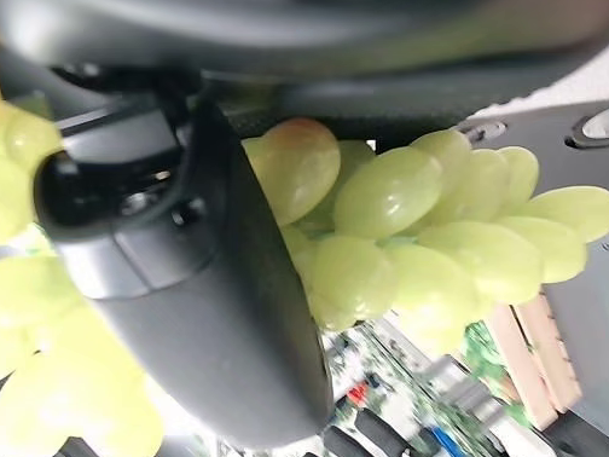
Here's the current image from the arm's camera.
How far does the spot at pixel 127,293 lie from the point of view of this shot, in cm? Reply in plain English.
From the viewpoint of this photo, the spot at pixel 127,293 is 6.2 cm away.
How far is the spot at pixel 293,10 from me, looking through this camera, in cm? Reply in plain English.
The estimated depth of the spot at pixel 293,10 from the camera is 4.9 cm.
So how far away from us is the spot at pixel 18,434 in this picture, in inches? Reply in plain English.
The spot at pixel 18,434 has a depth from the camera of 4.4 in.
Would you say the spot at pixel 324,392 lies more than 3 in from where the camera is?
yes
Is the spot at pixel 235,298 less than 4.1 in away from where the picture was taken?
yes
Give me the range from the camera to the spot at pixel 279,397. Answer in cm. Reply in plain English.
The spot at pixel 279,397 sits 8.0 cm from the camera.
